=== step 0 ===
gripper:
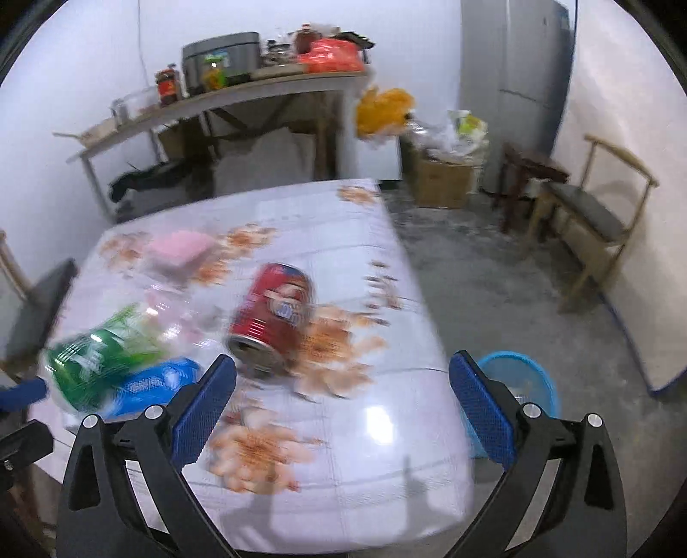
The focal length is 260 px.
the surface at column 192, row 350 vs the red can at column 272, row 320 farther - the surface at column 192, row 350
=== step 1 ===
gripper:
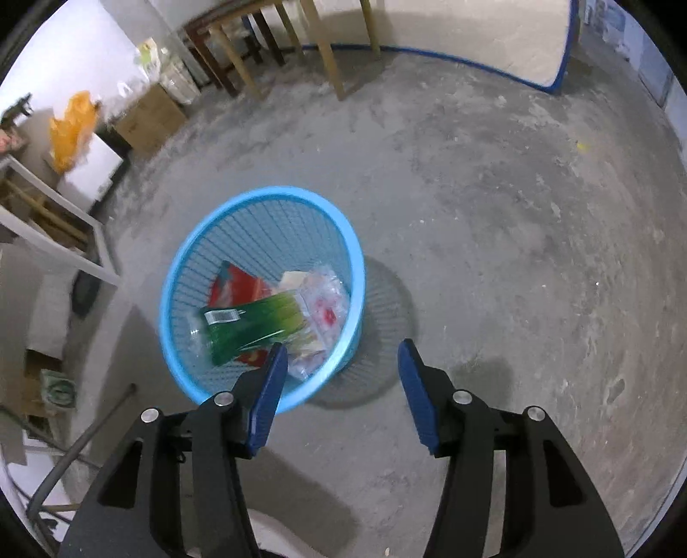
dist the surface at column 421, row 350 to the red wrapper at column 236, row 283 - 29.2 cm
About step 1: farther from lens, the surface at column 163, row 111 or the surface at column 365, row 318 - the surface at column 163, row 111
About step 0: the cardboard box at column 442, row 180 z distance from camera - 127.1 cm
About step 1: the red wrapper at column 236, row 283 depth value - 35.6 cm
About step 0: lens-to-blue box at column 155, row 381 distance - 19.2 cm
